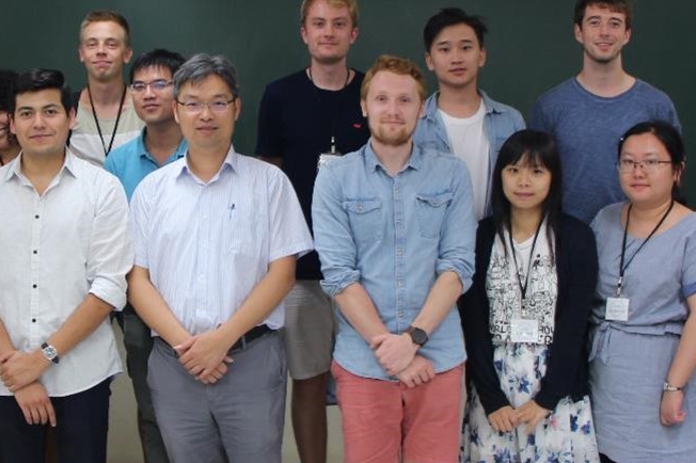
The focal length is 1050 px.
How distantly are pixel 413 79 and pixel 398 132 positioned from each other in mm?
159

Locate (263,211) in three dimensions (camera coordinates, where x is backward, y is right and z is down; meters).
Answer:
(-2.93, -0.24, -0.06)

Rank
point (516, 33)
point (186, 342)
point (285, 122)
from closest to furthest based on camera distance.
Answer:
point (186, 342) → point (285, 122) → point (516, 33)

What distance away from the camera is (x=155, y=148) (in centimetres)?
324

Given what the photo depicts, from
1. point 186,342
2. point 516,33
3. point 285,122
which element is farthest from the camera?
point 516,33

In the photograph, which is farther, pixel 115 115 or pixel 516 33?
pixel 516 33

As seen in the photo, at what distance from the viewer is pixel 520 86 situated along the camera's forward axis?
177 inches

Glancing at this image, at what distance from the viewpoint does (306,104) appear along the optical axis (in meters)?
3.40

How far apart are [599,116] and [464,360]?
3.06ft

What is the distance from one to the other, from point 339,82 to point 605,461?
142 cm

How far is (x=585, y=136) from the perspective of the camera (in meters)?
3.40

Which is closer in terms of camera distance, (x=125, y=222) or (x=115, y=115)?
(x=125, y=222)

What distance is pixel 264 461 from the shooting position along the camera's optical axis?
293 centimetres

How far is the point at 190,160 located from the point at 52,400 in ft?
2.56

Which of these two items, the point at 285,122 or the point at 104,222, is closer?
the point at 104,222

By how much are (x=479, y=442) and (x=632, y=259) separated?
26.7 inches

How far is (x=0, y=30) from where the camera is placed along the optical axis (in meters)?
4.18

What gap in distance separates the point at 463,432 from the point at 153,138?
129 centimetres

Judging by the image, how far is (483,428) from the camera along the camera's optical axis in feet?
10.2

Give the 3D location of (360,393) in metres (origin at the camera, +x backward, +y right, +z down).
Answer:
(-2.96, 0.03, 0.45)

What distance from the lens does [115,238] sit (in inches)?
114

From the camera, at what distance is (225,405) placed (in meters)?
2.91

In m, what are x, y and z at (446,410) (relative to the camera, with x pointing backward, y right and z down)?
(-2.97, 0.27, 0.49)
